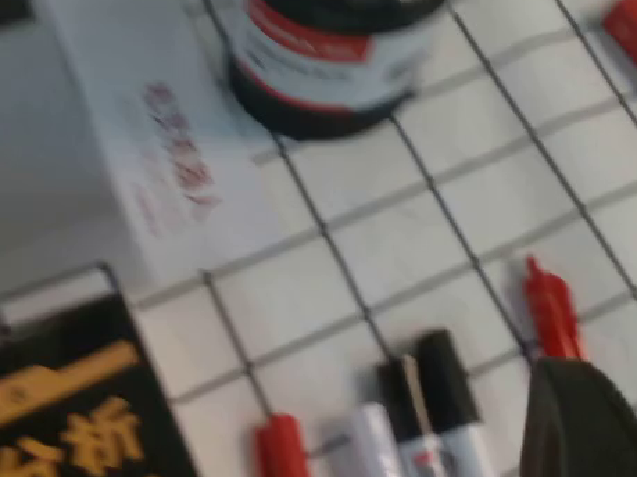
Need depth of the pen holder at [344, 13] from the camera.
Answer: The camera is 9.7 in from the pen holder at [344, 13].
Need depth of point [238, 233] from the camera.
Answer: The camera is 12.0 in from point [238, 233].
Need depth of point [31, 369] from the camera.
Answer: The camera is 9.9 in from point [31, 369].
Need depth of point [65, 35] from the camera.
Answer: The camera is 12.8 in from point [65, 35].
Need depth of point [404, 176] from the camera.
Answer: The camera is 12.8 in from point [404, 176].
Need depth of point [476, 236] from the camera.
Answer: The camera is 12.6 in from point [476, 236].
